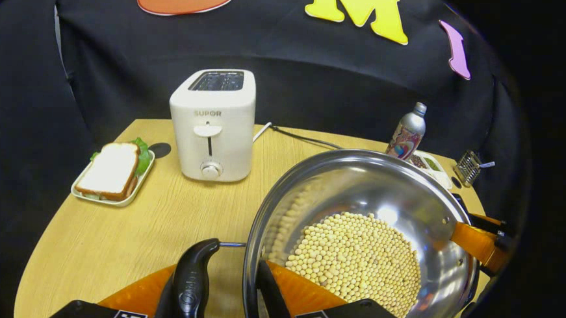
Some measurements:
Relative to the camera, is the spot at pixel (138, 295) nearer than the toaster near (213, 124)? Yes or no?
Yes.
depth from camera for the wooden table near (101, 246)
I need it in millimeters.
Approx. 180 mm.
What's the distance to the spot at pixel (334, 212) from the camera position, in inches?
Approx. 9.4 in.
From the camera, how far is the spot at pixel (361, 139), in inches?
Approx. 21.7 in.
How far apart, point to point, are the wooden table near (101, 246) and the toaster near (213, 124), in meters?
Approx. 0.259 m.
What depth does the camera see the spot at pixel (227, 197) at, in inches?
Approx. 12.3 in.
